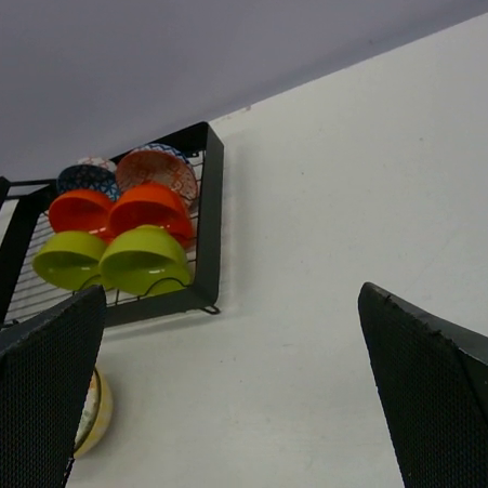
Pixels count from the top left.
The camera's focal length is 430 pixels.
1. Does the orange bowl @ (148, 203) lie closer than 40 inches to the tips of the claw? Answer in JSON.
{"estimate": true}
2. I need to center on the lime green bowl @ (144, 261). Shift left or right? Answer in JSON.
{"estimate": "left"}
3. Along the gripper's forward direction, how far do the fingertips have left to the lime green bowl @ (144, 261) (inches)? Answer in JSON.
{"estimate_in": 9.4}
